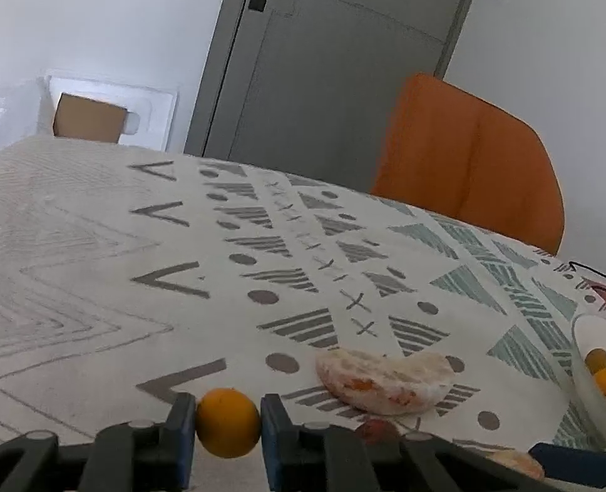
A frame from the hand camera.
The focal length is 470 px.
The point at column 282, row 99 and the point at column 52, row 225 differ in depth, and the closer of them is the point at column 52, row 225.
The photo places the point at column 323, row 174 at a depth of 178.3 cm.
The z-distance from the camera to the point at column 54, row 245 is 24.6 cm.
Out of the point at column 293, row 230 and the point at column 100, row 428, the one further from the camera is the point at column 293, row 230.
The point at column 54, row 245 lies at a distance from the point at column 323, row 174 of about 157.8 cm.
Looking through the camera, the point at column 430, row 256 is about 41.6 cm away.
